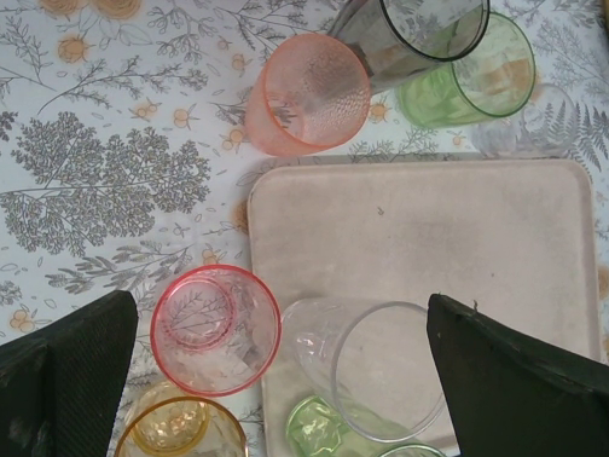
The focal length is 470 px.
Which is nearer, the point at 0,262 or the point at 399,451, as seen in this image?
the point at 399,451

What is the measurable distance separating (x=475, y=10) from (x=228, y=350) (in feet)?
1.002

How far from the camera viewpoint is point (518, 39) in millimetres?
396

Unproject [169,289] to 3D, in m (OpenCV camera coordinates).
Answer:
(-0.083, 0.037, 0.285)

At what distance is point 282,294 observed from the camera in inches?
15.79

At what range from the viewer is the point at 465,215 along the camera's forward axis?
0.474 metres

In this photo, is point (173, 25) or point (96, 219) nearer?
point (96, 219)

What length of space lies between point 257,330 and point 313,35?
0.209 meters

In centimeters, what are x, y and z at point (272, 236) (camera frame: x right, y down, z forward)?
(-2.7, 0.7, 40.0)

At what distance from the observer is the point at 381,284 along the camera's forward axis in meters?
0.436

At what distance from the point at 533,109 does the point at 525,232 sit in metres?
0.132

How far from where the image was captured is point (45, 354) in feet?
0.294

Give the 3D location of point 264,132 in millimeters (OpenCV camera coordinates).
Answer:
(-29, -68, 337)

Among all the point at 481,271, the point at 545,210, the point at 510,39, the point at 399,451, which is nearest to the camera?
the point at 399,451

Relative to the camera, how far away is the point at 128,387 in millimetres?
356

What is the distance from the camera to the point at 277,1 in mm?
413

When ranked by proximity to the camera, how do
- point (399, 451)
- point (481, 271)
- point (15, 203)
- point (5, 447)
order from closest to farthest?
point (5, 447) < point (399, 451) < point (15, 203) < point (481, 271)

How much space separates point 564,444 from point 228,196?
0.336m

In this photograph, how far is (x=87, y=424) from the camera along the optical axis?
0.353 feet

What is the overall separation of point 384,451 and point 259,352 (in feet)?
0.340

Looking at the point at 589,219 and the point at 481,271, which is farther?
the point at 589,219

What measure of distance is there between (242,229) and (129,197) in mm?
93

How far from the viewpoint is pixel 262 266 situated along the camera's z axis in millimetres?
396
